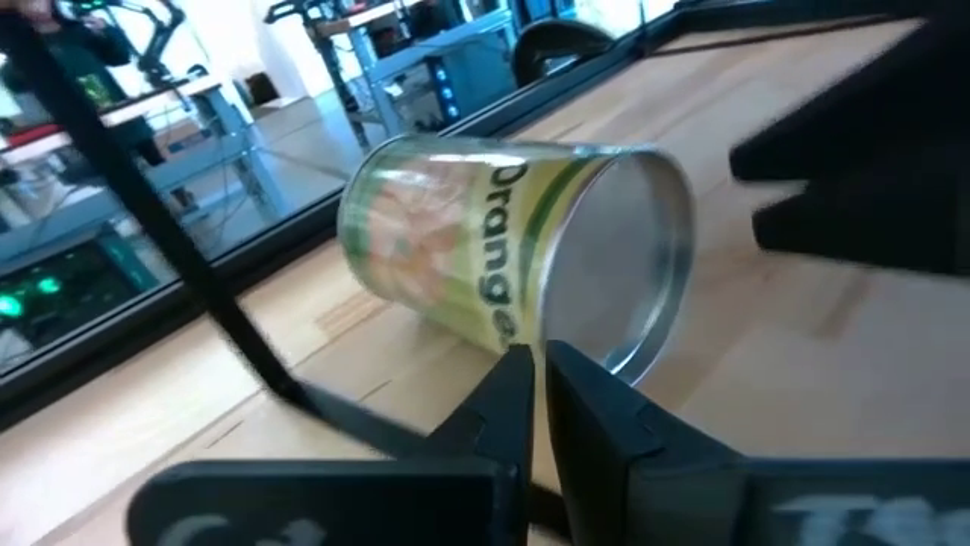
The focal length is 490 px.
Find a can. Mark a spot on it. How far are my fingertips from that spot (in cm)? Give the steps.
Where the fingertips would meet: pixel (535, 364), depth ≈ 11.0 cm
Can: pixel (523, 237), depth ≈ 11.2 cm
Forward = object depth − fingertip depth = 11.2 − 11.0 = 0.2 cm
Right of the fingertips ≈ -0.2 cm
Down from the fingertips ≈ -2.8 cm
Straight-line distance = √(forward² + right² + down²) = √(0.2² + (-0.2)² + (-2.8)²) = 2.8 cm
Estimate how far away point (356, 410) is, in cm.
16.8
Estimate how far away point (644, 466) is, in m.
0.056
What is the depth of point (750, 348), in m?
0.142
